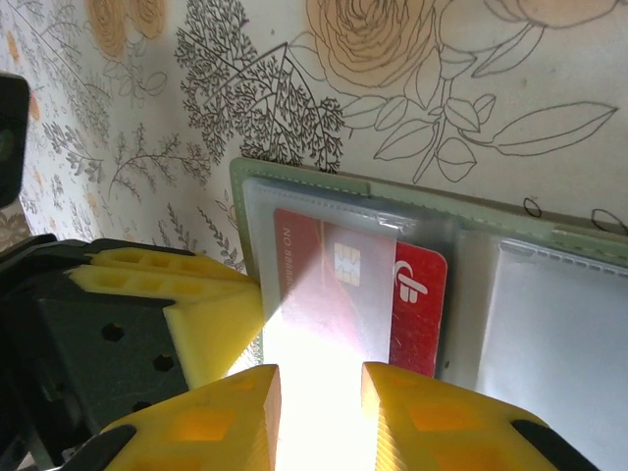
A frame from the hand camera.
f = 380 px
How far from the camera would you say the spot at (91, 94) is, in cm?
=> Around 21.2 centimeters
Tell me the distance from the camera to the spot at (30, 22). Report lengths in cm.
=> Around 24.3 centimeters
Work out how far the spot at (223, 58) is from the spot at (593, 268). Report lengths in cm.
=> Around 12.1 centimeters
If I'm looking through this camera, how far away is the spot at (335, 331), in cm?
=> Around 11.8 centimeters
For this image, determine the depth of the spot at (596, 33). Report lengths in cm.
=> Around 6.3 centimeters
Judging from the image, how far is the spot at (91, 94) from the spot at (30, 22), in cm?
=> Around 8.6 centimeters
